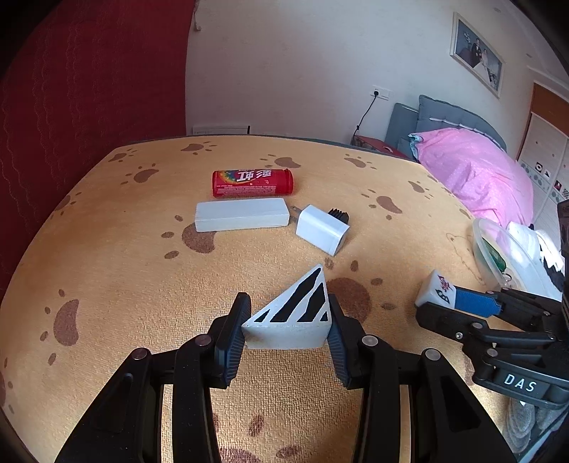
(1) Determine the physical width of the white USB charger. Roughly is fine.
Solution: Around 32 mm
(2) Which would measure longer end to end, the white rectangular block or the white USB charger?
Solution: The white rectangular block
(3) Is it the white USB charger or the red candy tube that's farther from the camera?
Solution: The red candy tube
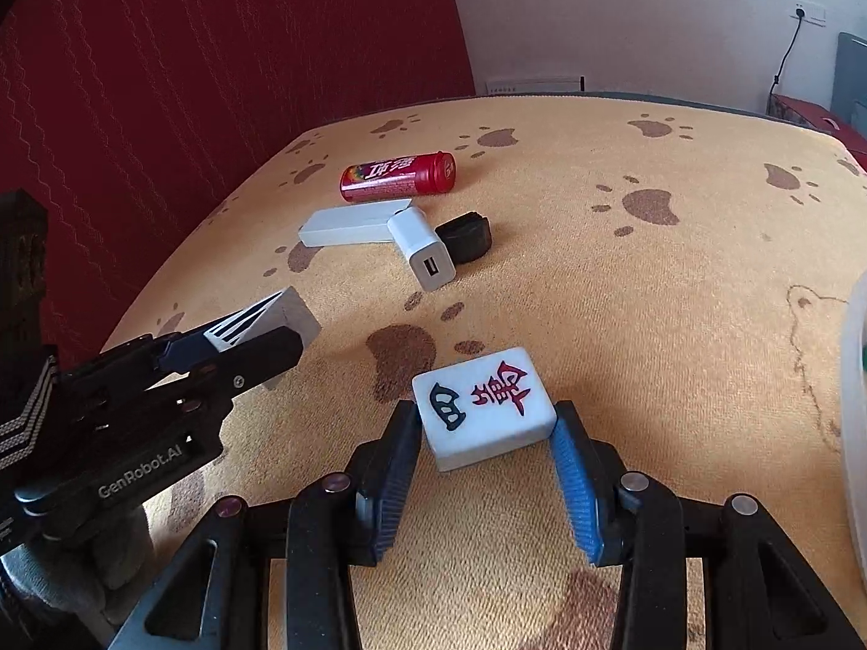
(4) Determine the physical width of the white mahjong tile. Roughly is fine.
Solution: Around 39 mm
